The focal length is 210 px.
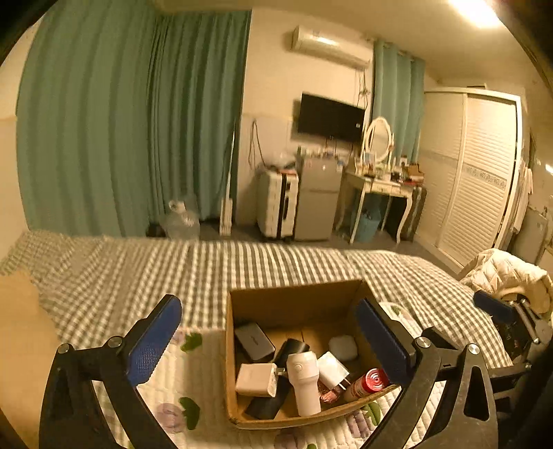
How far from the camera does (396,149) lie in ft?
6.76

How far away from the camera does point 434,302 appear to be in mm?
380

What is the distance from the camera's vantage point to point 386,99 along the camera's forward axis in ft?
5.90

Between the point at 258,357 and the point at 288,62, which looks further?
the point at 288,62

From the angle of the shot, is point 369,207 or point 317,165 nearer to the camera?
point 317,165

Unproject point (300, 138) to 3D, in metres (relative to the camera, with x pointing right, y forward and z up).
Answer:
(0.319, 1.964, 0.992)

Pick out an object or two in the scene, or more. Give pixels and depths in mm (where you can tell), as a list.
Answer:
- grey power bank [254, 340]: 296 mm
- open cardboard box [293, 300]: 317 mm
- grey checked cover [207, 269]: 449 mm
- cream jacket [505, 276]
- white charger [256, 380]: 240 mm
- pale blue case [343, 347]: 305 mm

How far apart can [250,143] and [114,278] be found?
187.3cm

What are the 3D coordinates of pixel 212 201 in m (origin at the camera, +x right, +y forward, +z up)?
(-0.595, 2.176, 0.374)

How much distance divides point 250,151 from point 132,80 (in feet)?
4.38

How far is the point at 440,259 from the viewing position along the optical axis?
1.86m

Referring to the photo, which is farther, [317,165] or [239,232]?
[239,232]

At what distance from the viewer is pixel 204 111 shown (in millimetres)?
1736

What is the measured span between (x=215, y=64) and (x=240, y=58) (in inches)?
10.07

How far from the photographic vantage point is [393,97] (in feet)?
5.79

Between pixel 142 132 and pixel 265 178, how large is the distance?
4.160 feet

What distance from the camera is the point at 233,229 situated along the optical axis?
7.139 feet

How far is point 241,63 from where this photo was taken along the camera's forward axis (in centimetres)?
156.1
